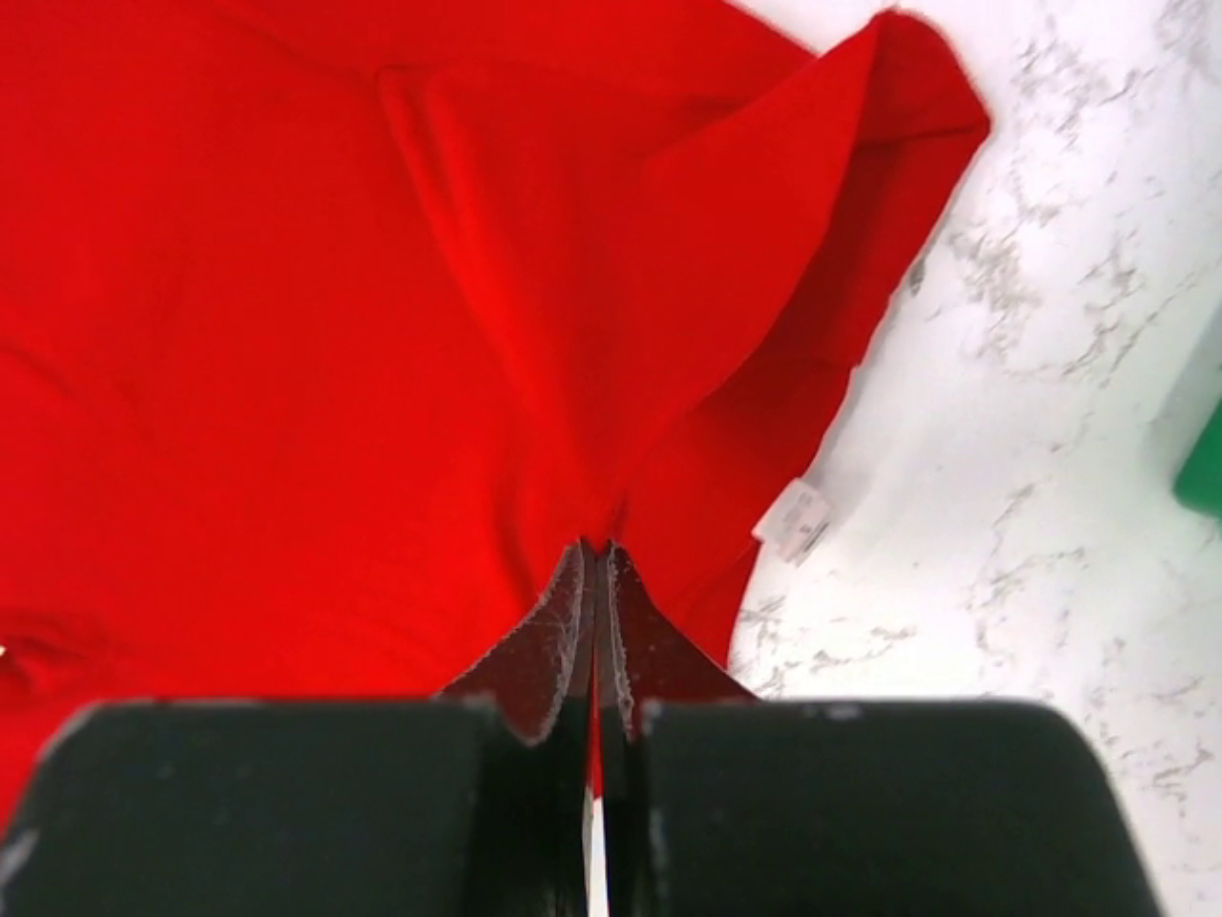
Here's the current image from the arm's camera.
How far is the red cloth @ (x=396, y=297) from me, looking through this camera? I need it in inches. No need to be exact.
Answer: ~12in
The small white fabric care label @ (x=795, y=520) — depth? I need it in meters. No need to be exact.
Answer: ~0.27m
